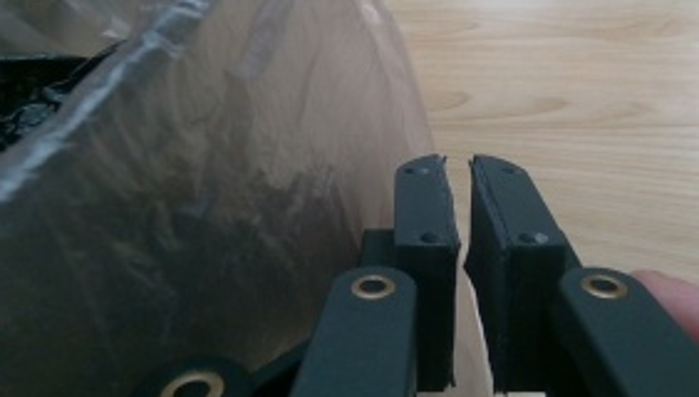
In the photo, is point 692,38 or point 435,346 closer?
point 435,346

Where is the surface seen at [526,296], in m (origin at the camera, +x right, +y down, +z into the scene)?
(0.026, 0.014, 0.076)

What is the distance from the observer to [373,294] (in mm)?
71

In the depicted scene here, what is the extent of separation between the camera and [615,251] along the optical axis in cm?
18.7

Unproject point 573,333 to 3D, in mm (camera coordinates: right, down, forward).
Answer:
(28, 17, 64)

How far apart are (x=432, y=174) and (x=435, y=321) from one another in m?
0.032

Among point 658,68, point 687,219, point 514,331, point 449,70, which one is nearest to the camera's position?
point 514,331

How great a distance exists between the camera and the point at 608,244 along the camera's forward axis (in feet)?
0.622

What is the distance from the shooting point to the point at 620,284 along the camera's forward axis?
0.069 metres

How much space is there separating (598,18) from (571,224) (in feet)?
0.445

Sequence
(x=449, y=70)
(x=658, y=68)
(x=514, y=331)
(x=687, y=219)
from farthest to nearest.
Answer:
1. (x=449, y=70)
2. (x=658, y=68)
3. (x=687, y=219)
4. (x=514, y=331)

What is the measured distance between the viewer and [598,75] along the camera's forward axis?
0.243 meters

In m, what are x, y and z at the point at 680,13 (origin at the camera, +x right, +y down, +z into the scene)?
(0.167, -0.093, 0.249)

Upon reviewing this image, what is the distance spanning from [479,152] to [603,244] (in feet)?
0.241

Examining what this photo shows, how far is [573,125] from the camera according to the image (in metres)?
0.230

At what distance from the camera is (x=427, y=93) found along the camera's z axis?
285 mm

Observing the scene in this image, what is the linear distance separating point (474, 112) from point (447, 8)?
10.6cm

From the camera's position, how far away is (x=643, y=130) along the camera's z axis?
0.214m

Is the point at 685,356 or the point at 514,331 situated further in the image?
the point at 514,331

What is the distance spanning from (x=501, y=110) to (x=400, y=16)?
128mm

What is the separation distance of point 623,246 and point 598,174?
3.6cm

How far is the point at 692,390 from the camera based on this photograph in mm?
51

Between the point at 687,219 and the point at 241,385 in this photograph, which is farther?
the point at 687,219
